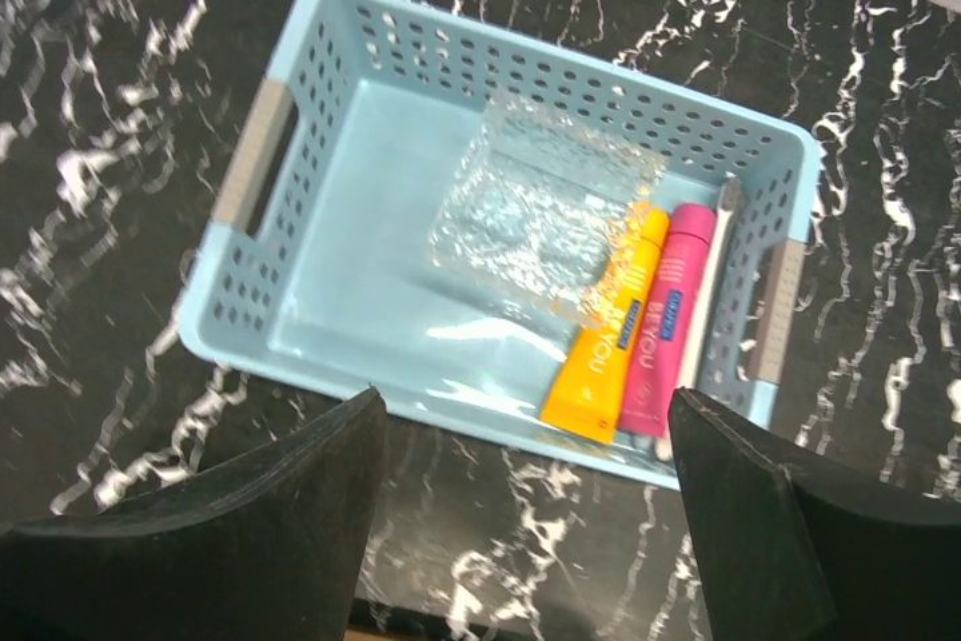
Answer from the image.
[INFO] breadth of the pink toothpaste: 27 millimeters
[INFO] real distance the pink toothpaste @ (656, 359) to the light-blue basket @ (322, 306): 210 millimeters
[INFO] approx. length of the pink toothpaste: 147 millimeters
